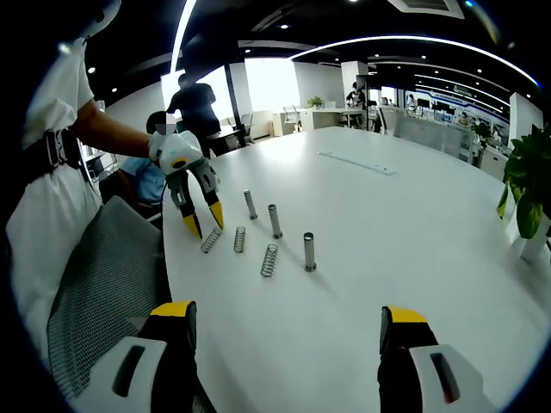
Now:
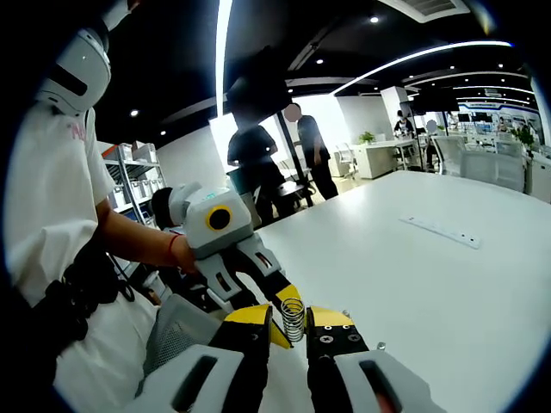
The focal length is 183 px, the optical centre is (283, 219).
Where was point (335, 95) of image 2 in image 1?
[292, 60]
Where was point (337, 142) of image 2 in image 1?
[285, 104]
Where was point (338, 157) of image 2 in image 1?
[284, 118]
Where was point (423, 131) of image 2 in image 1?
[374, 103]
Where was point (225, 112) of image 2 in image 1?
[177, 68]
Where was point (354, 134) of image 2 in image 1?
[304, 99]
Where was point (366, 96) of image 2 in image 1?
[324, 65]
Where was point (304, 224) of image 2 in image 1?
[238, 158]
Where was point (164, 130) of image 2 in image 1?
[115, 87]
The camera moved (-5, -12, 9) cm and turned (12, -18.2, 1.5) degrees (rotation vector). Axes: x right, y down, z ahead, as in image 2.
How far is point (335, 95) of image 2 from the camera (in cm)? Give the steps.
Same point in image 1: (292, 60)
Lens distortion: too large to triangulate
Depth by eye ≈ 427.3 cm
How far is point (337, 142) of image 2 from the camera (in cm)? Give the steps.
Same point in image 1: (285, 104)
Lens distortion: too large to triangulate
Depth by eye ≈ 454.2 cm
